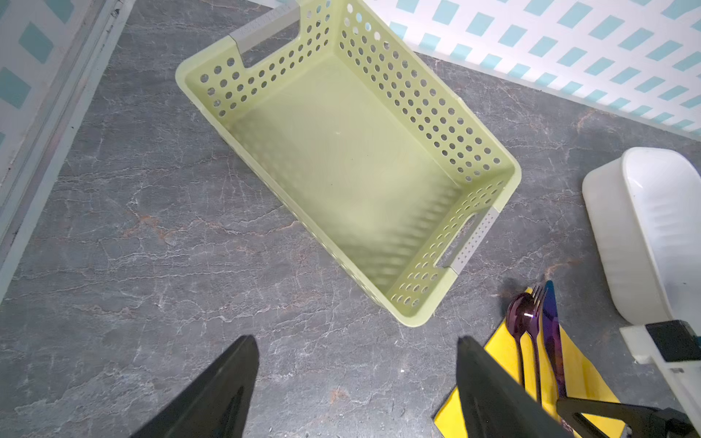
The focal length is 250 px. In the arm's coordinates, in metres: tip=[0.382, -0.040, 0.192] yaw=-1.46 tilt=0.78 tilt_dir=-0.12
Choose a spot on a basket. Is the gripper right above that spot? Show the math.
Basket: pixel (354, 133)
Spot straight below the gripper: (314, 313)
Error right in the image ≈ 0.042 m
Error up in the image ≈ 0.209 m
Image right, in the arm's axes = (cos(yaw), sin(yaw)) = (cos(-1.46), sin(-1.46)) = (0.111, -0.994)
Image up, in the arm's axes = (-sin(yaw), cos(yaw)) = (0.994, 0.111)
Move = error right * image right + error up * image up = 0.042 * (0.111, -0.994) + 0.209 * (0.994, 0.111) = (0.212, -0.019) m
New position = tip + move = (0.382, -0.040) + (0.212, -0.019) = (0.594, -0.059) m
Length of the move = sqrt(0.212^2 + (-0.019)^2) = 0.213 m
Lined up (within 0.02 m)? 0.213 >= 0.02, so no
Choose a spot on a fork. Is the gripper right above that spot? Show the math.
Fork: pixel (539, 291)
Spot straight below the gripper: (314, 313)
Error right in the image ≈ 0.295 m
Error up in the image ≈ 0.020 m
Image right, in the arm's axes = (cos(yaw), sin(yaw)) = (cos(-1.46), sin(-1.46)) = (0.111, -0.994)
Image up, in the arm's axes = (-sin(yaw), cos(yaw)) = (0.994, 0.111)
Move = error right * image right + error up * image up = 0.295 * (0.111, -0.994) + 0.020 * (0.994, 0.111) = (0.053, -0.291) m
New position = tip + move = (0.382, -0.040) + (0.053, -0.291) = (0.435, -0.331) m
Length of the move = sqrt(0.053^2 + (-0.291)^2) = 0.296 m
Lined up (within 0.02 m)? 0.296 >= 0.02, so no
